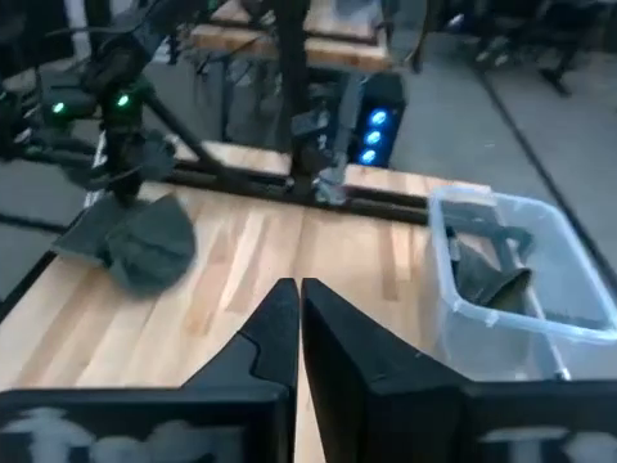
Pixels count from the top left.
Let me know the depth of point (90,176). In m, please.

0.565 m

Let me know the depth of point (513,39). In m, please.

4.476 m

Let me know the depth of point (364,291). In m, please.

0.667 m

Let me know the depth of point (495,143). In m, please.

3.180 m

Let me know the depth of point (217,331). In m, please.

0.567 m

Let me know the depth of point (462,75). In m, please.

4.348 m

